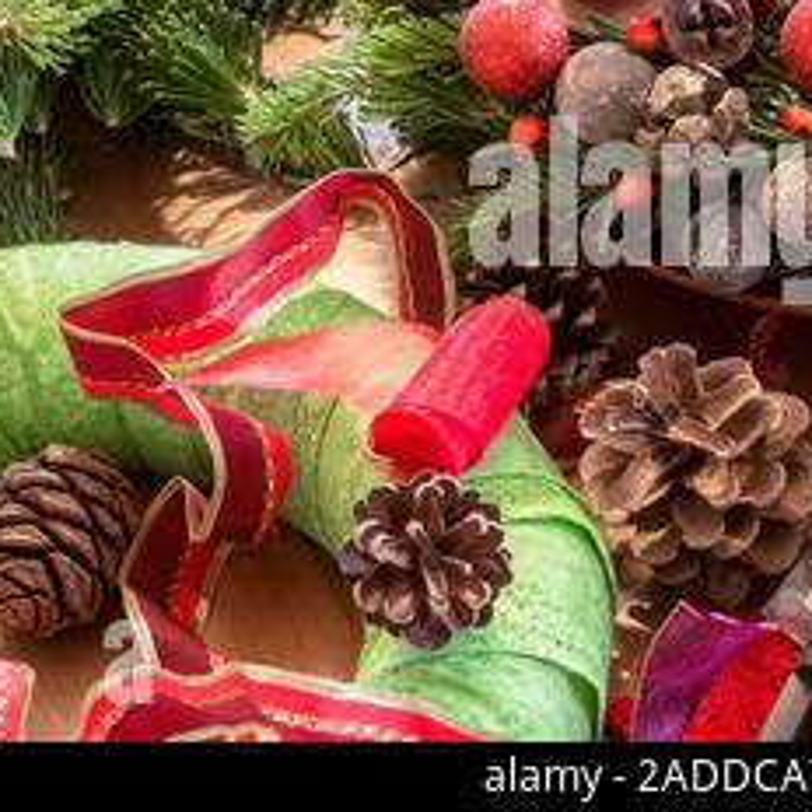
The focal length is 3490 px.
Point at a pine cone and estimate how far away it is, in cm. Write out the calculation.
Pixel: (701, 474)
Endpoints: (635, 379), (775, 575)
Apparent span = √((775 − 635)² + (575 − 379)²) = 241 px
Actual span ≈ 7.5 cm
Distance = focal length × actual span ÷ apparent span = 3490 × 7.5 ÷ 241 = 108.6 cm
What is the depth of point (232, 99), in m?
1.234
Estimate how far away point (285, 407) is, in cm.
110.7
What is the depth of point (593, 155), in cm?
112.4
